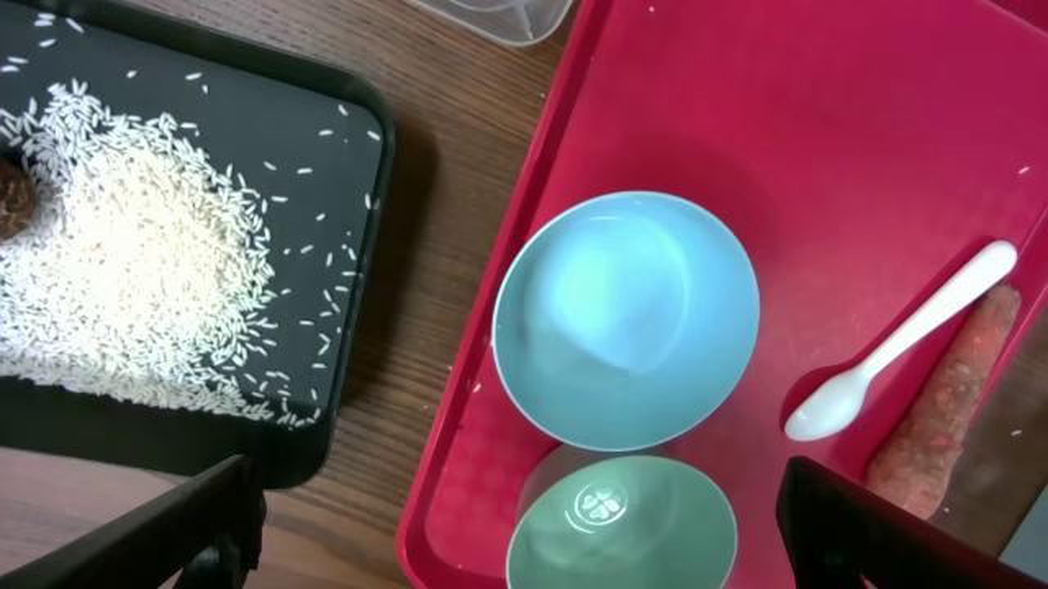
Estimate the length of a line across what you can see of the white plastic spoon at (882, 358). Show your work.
Physical span ≈ 15.7 cm
Edge pixels: (797, 440), (1004, 242)
Apparent span = √((1004 - 797)² + (440 - 242)²) = 286 px
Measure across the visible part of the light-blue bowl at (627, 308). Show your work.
Physical span ≈ 12.0 cm
Edge pixels: (528, 418), (721, 225)
Apparent span = √((721 - 528)² + (418 - 225)²) = 273 px
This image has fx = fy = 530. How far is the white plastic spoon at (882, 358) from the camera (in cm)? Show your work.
Depth = focal length · physical span / apparent span = 530 · 15.7 / 286 = 29.1 cm
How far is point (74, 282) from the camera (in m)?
0.240
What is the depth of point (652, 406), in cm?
26.5
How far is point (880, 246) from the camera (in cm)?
28.8
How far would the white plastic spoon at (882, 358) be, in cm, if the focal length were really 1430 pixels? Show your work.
Depth = focal length · physical span / apparent span = 1430 · 15.7 / 286 = 78.5 cm
